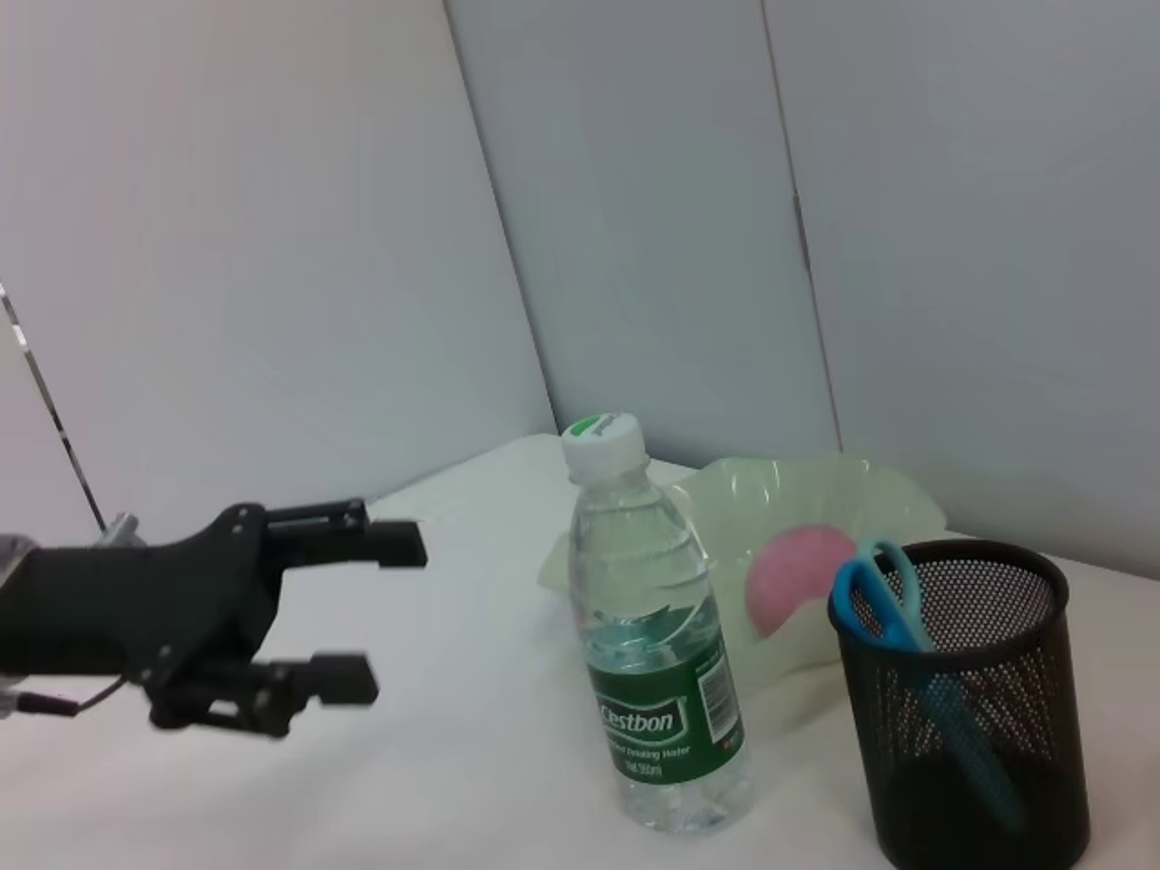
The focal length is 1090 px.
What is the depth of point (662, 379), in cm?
88.2
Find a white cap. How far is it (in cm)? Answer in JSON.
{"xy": [606, 443], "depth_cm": 41.8}
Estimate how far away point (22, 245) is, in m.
0.80
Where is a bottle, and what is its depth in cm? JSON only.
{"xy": [638, 575], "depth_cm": 43.5}
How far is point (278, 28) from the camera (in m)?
0.86
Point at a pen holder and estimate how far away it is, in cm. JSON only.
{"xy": [992, 687], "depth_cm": 36.7}
